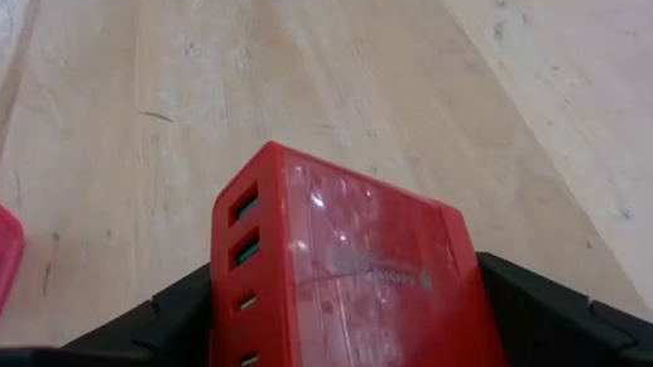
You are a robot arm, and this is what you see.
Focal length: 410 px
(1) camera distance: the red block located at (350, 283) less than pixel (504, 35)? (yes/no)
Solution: Yes
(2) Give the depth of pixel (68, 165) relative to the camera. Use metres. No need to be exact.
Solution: Approximately 0.14 m
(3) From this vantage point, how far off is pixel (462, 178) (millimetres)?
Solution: Approximately 130 mm
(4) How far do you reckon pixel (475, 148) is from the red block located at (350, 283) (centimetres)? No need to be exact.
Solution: Approximately 8 cm
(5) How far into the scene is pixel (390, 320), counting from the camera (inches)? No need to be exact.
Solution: Approximately 3 in
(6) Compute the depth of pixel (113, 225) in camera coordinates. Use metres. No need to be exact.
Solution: Approximately 0.12 m
